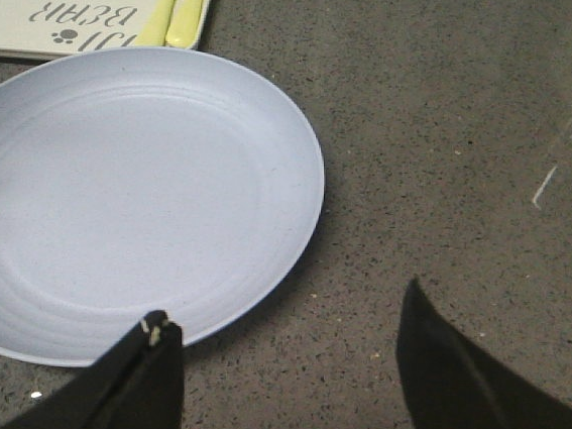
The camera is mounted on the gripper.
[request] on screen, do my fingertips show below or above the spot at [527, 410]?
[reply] above
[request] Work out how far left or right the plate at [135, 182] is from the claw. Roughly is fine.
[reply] left by 9 cm
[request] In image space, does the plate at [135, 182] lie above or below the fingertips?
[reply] above
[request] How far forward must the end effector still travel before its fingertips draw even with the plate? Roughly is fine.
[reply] around 20 cm
